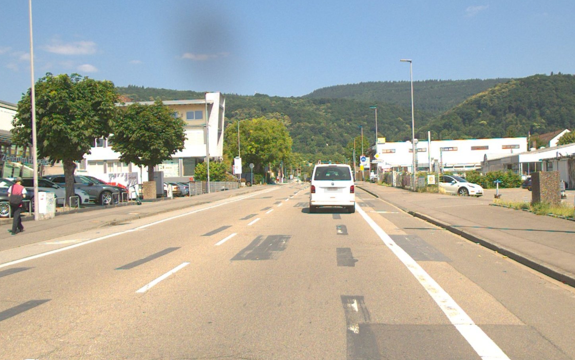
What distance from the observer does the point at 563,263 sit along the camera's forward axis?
9937 mm

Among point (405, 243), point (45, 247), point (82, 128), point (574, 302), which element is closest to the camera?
point (574, 302)

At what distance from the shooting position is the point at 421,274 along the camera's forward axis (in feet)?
32.3

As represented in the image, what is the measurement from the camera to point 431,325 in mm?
6619

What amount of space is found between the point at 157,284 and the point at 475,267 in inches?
204

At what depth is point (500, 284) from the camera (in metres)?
8.95

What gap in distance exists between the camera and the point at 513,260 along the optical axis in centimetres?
1140

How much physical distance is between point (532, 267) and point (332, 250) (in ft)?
14.0

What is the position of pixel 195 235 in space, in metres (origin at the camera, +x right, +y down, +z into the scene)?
(-2.57, 1.47, 17.98)

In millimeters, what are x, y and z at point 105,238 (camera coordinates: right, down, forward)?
(-5286, 1633, 18970)

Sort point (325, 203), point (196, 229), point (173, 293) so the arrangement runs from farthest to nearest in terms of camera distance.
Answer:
1. point (325, 203)
2. point (196, 229)
3. point (173, 293)

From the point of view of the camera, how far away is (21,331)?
6779 mm

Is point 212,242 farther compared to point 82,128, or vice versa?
point 82,128

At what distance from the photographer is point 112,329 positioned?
6.72m

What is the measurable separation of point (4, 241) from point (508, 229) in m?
14.7

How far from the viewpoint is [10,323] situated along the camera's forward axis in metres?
7.29

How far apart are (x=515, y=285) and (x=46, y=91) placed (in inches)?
1055

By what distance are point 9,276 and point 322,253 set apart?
5724mm

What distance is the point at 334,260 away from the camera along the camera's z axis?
38.2ft

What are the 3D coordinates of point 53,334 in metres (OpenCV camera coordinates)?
(-2.36, 1.49, 6.60)

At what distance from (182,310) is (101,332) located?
1.13 metres

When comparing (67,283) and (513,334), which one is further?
(67,283)

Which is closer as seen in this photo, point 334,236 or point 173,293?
point 173,293
